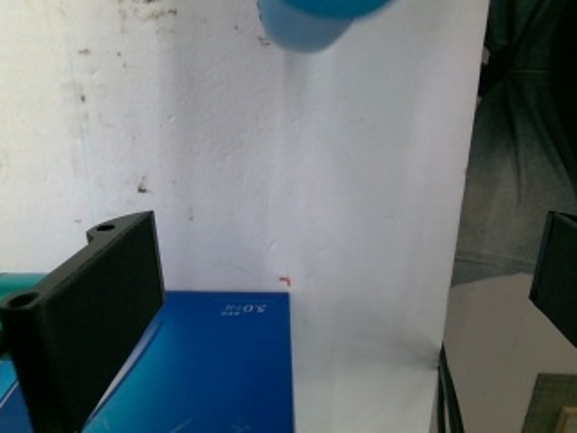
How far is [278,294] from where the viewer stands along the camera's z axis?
1.078ft

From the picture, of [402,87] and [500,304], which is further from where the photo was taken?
[500,304]

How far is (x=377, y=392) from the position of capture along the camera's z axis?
0.365 metres

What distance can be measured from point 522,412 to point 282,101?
1350mm

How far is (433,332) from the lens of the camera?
0.350 m

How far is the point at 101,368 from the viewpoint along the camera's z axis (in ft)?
0.252

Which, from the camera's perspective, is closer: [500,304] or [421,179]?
[421,179]

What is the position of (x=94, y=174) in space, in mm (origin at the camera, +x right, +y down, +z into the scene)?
(-147, -32, 304)

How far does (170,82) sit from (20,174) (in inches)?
5.28

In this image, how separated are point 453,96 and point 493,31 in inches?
6.83

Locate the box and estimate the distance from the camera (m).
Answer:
(220, 361), 0.243 m

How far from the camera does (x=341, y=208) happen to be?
31.5 cm

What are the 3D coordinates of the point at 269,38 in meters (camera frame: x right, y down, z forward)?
(-0.013, -0.126, 0.277)

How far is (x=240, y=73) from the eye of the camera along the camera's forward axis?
28.6cm

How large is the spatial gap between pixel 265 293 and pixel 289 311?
32mm

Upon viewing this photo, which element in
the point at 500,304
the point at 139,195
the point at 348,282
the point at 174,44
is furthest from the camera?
the point at 500,304

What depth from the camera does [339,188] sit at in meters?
0.311

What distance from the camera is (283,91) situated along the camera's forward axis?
0.952ft

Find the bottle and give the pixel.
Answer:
[318,20]
